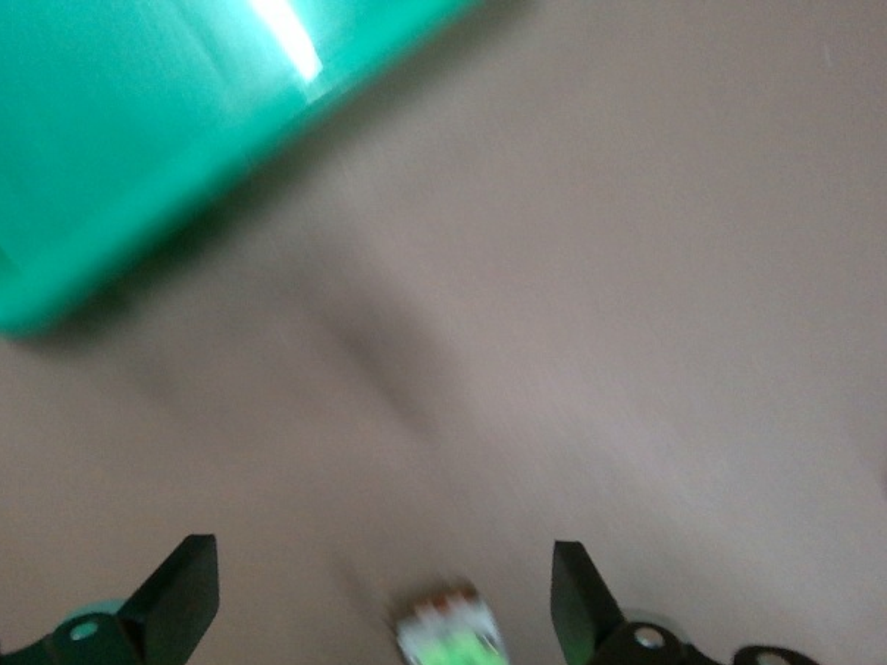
- The green tray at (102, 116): left or right of the hand?
- left
- In the picture from the camera on the wrist, what's the up/down difference between the green tray and the gripper's direction line, in cm?
- 14.6 cm up
- How far in front of the tool tip does the green tray sit along the approach axis, ignoring sideways offset, in cm?
- 5.5 cm
